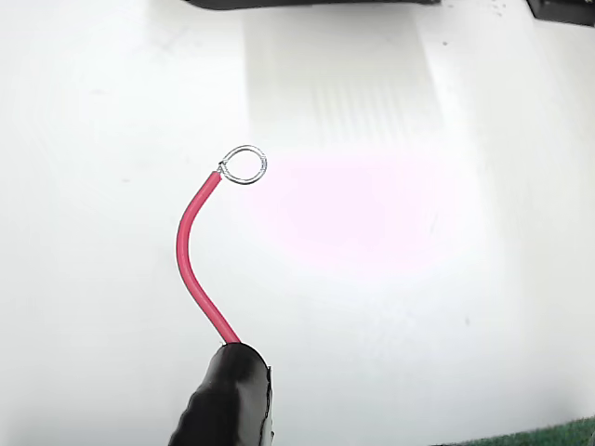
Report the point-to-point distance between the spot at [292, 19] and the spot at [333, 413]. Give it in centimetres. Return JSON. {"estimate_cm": 19.9}
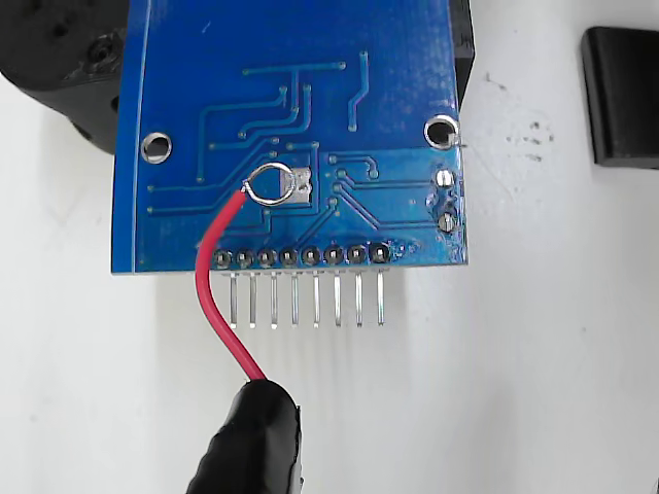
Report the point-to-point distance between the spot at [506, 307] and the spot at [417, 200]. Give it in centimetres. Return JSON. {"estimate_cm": 8.6}
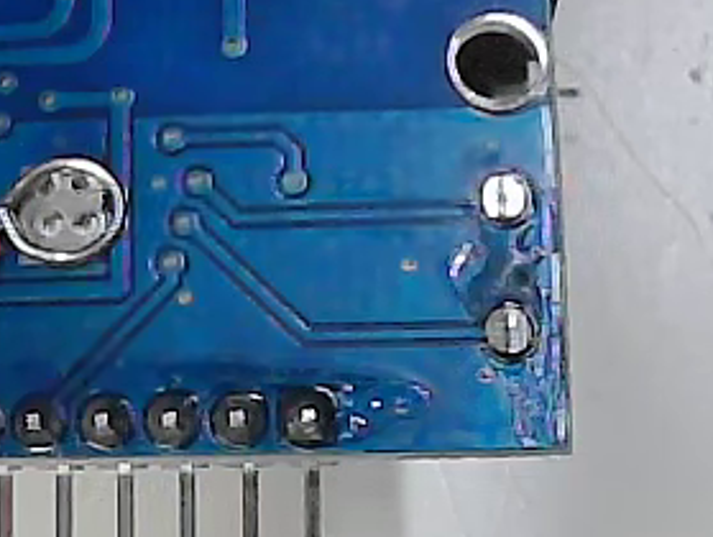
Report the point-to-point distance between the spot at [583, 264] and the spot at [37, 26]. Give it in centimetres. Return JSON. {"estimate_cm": 9.4}
